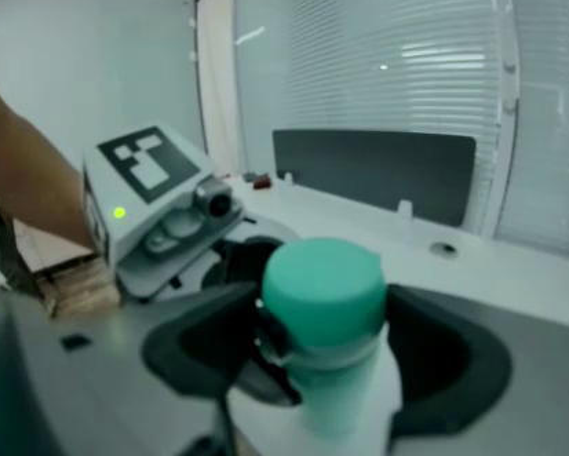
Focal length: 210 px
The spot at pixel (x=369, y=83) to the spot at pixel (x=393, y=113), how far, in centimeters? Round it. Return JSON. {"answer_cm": 12}
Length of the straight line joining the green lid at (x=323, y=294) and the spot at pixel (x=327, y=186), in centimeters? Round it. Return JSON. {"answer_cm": 71}
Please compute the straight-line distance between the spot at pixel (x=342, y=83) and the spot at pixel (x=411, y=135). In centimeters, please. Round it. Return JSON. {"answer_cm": 31}
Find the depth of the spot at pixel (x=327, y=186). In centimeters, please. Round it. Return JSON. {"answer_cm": 75}
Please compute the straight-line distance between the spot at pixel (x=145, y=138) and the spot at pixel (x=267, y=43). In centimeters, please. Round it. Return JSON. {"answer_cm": 101}
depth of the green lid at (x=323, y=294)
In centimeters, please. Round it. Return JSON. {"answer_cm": 8}
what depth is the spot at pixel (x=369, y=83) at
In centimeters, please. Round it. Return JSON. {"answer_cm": 48}
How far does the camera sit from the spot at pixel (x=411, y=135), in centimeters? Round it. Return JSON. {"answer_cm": 43}
